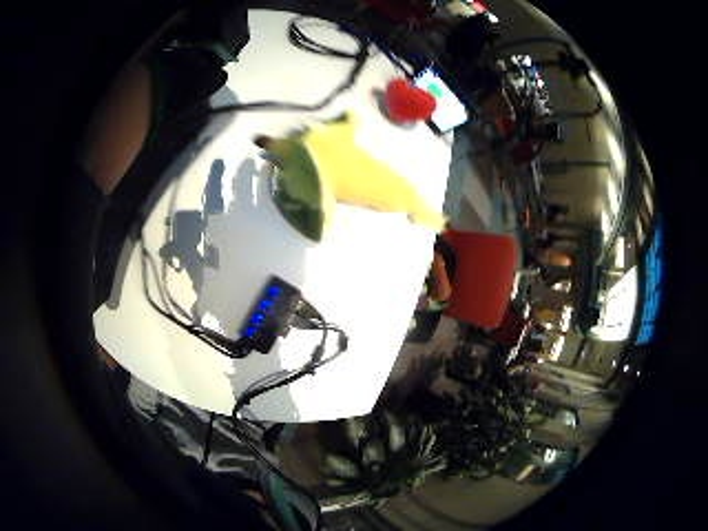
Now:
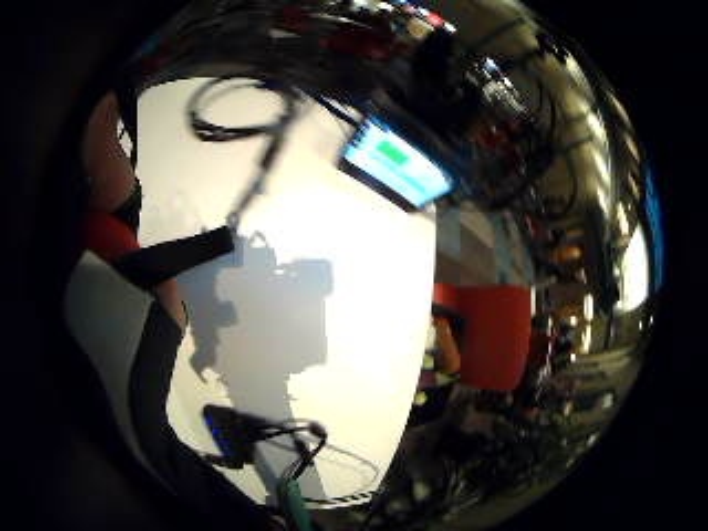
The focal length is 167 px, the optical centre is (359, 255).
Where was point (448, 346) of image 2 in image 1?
[441, 277]
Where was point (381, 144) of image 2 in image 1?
[430, 83]
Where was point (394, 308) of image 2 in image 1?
[423, 187]
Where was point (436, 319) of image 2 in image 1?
[435, 250]
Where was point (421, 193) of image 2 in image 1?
[447, 122]
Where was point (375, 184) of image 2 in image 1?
hidden
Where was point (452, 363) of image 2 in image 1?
[443, 293]
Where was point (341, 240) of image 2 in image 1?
[395, 131]
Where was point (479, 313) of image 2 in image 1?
[471, 254]
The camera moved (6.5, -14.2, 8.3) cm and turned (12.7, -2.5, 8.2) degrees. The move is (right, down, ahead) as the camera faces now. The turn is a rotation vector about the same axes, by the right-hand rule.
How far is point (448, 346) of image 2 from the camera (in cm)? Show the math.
Same point in image 1: (441, 277)
Lens distortion: too large to triangulate
Depth by eye ≈ 47.6 cm
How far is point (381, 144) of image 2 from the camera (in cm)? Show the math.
Same point in image 1: (430, 83)
Lens distortion: too large to triangulate
Depth by eye ≈ 14.8 cm
